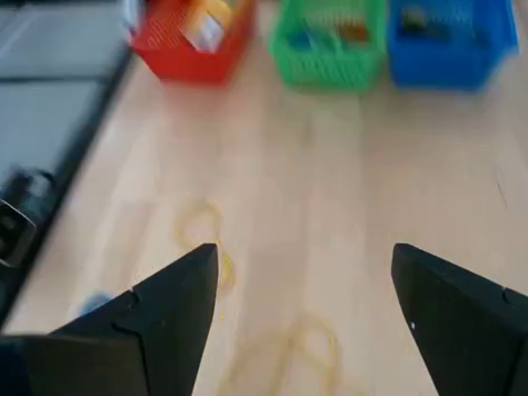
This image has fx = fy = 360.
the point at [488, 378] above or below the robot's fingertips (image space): Below.
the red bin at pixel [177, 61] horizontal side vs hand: Left.
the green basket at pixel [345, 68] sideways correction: Right: 0.06 meters.
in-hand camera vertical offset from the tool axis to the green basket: Up: 0.05 meters.
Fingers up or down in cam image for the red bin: Up.
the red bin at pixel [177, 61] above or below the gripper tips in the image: Above.
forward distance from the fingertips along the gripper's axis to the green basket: 0.29 meters.
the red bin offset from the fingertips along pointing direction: 0.34 meters.
